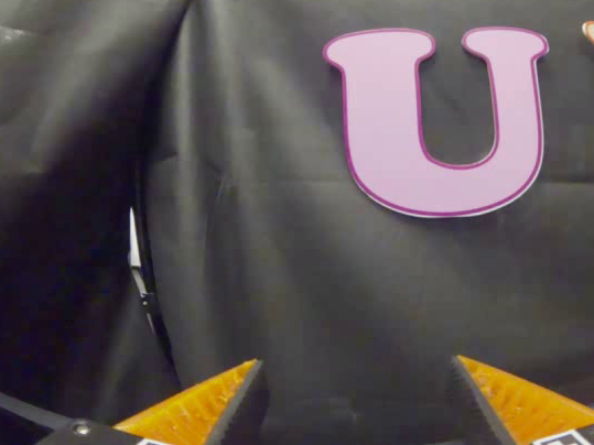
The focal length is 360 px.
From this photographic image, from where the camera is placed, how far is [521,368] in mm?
341

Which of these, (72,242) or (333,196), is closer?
(72,242)

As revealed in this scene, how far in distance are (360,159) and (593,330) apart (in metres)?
0.387

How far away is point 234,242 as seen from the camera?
15.35 inches

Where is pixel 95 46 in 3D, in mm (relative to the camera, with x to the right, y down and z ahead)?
(-211, -192, 275)

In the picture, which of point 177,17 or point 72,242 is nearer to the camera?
point 72,242

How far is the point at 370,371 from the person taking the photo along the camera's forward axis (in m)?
0.372

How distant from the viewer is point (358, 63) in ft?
1.198

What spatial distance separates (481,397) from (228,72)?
0.428 m

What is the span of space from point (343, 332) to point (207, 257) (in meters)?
0.175

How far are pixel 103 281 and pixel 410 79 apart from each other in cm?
41.2

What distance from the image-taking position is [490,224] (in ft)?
1.145

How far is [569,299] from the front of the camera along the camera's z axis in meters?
0.331

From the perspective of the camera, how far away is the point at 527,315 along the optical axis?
1.123 ft

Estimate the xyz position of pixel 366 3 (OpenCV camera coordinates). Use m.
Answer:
(0.070, -0.306, 0.359)

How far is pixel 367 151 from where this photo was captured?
372 mm

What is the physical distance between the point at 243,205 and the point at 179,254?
0.096 meters

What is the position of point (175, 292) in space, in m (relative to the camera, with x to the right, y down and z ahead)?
(-0.140, 0.089, 0.388)

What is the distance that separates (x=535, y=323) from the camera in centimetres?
34.0

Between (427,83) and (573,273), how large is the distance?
311 millimetres
